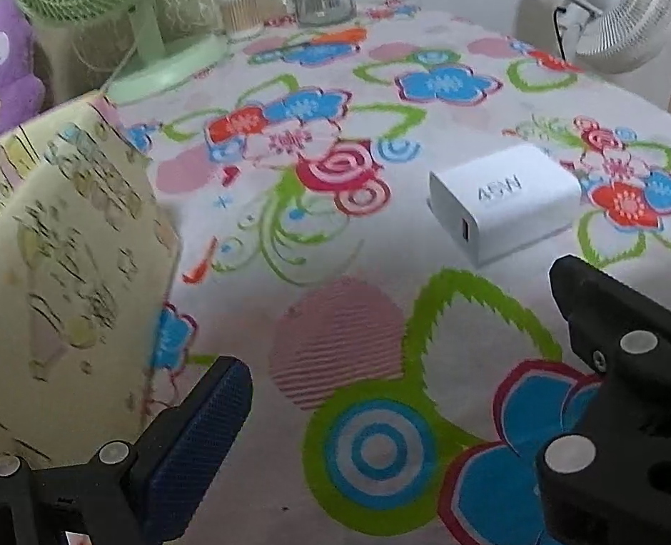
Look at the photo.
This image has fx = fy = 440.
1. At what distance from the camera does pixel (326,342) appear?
approx. 17.1 centimetres
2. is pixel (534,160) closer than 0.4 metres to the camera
yes
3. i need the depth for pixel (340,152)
approx. 26.5 centimetres
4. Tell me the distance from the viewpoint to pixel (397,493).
approx. 12.6 centimetres
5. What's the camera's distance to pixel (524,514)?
approx. 11.0 centimetres
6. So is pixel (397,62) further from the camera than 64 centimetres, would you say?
no
